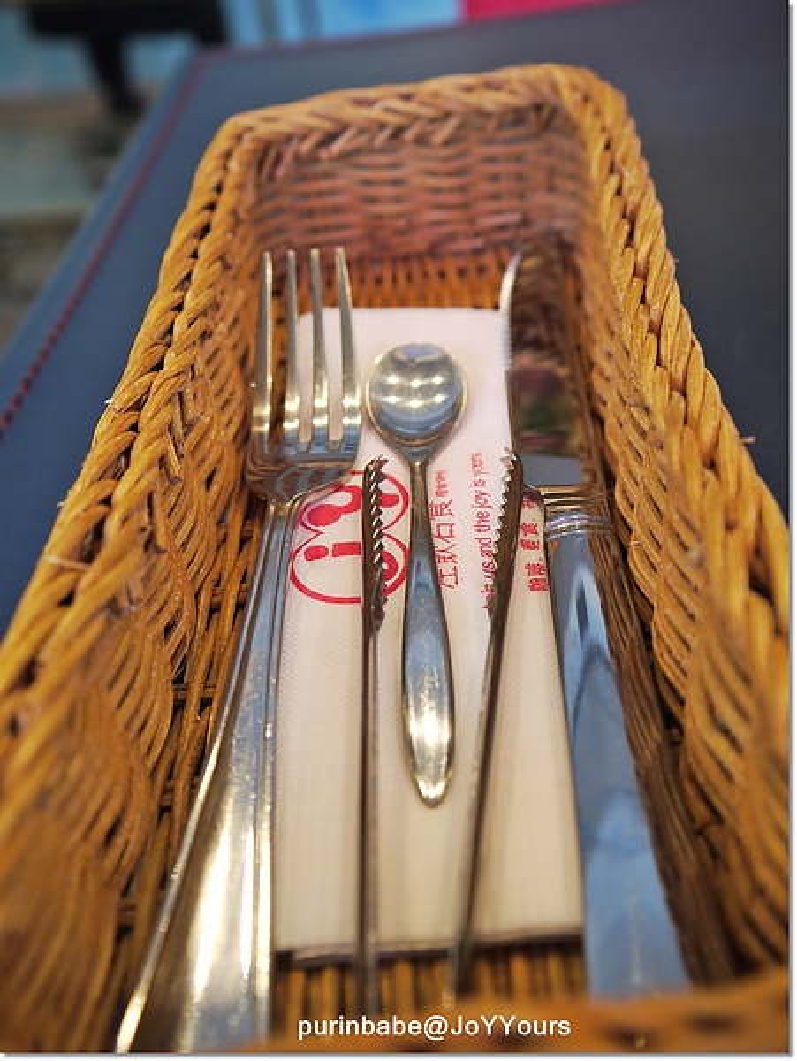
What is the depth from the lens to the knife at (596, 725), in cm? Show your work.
Opposite edges: (512, 256), (639, 994)
True size across the view ≈ 17.7 cm
Size in pixels = √((639 − 512)² + (994 − 256)²) = 749 px
Focal length ≈ 980 px
Distance from the camera = focal length × true size ÷ size in pixels = 980 × 17.7 ÷ 749 = 23.2 cm
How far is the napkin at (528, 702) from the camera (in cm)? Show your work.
Opposite edges: (429, 311), (425, 953)
True size across the view ≈ 14.9 cm
Size in pixels = √((429 − 425)² + (953 − 311)²) = 642 px
Distance from the camera = focal length × true size ÷ size in pixels = 980 × 14.9 ÷ 642 = 22.7 cm
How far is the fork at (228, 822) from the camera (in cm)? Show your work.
Opposite edges: (339, 246), (188, 1051)
True size across the view ≈ 17.9 cm
Size in pixels = √((339 − 188)² + (1051 − 246)²) = 819 px
Distance from the camera = focal length × true size ÷ size in pixels = 980 × 17.9 ÷ 819 = 21.4 cm
